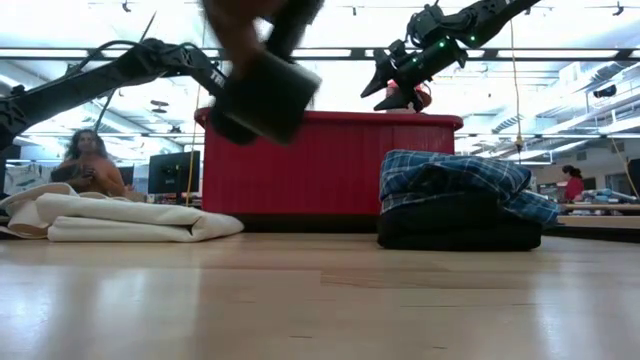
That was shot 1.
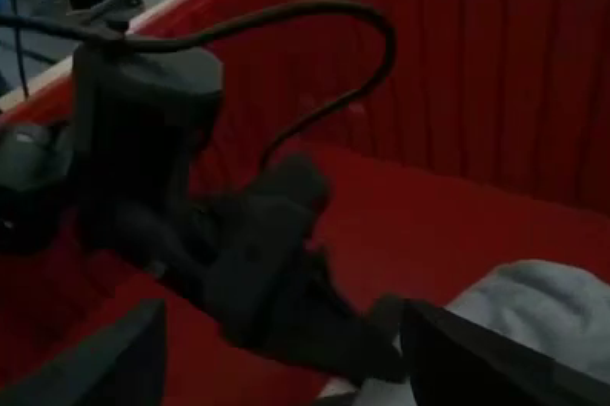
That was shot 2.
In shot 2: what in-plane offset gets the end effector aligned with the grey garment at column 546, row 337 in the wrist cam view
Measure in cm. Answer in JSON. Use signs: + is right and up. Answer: {"right_cm": 13.8, "up_cm": -7.8}
